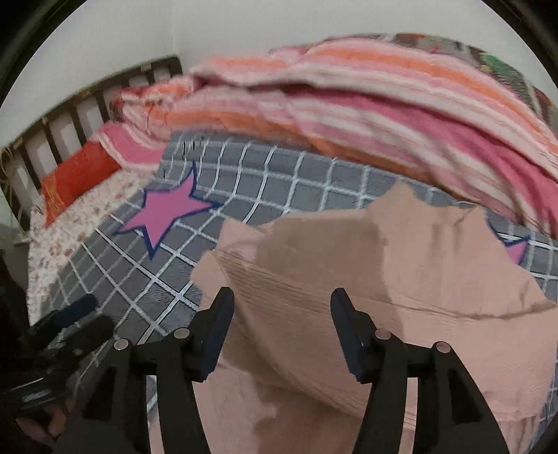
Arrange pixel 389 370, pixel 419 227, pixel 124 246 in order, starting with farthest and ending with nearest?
pixel 124 246 > pixel 419 227 > pixel 389 370

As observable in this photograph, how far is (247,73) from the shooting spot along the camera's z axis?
0.886ft

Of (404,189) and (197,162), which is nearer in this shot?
(404,189)

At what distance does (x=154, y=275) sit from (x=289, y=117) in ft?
0.859

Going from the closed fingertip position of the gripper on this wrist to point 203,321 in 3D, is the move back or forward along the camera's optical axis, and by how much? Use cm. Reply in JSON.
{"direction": "back", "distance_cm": 4.7}

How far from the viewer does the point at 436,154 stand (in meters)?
0.189

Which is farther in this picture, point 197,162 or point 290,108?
point 197,162

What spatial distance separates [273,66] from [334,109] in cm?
12.6

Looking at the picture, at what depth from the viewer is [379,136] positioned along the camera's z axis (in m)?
0.219

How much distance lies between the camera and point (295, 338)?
125 millimetres

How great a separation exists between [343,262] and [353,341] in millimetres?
106

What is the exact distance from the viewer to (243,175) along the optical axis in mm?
284

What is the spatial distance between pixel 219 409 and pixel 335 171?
0.254 m

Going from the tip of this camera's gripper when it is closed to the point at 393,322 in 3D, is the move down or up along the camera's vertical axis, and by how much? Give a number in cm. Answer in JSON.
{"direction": "down", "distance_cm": 2.5}

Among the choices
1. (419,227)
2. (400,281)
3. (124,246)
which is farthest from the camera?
(124,246)

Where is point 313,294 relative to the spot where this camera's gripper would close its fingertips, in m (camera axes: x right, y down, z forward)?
(0.020, 0.003, 0.019)

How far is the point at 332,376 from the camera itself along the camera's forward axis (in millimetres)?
107

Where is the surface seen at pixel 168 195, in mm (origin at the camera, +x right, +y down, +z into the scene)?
(-185, -69, 308)

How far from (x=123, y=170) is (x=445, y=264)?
27.94 inches

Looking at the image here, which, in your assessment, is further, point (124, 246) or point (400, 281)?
point (124, 246)

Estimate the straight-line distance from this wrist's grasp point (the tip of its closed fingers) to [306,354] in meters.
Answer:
0.038

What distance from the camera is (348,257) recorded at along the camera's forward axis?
18.2 centimetres

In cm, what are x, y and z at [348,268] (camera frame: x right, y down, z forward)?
(5.4, 2.5, 17.4)

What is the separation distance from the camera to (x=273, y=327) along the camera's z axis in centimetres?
13.1

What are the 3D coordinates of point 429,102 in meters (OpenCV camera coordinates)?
(0.162, -0.150, 0.162)

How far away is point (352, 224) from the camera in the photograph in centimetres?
20.7

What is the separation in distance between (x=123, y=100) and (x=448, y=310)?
0.869 meters
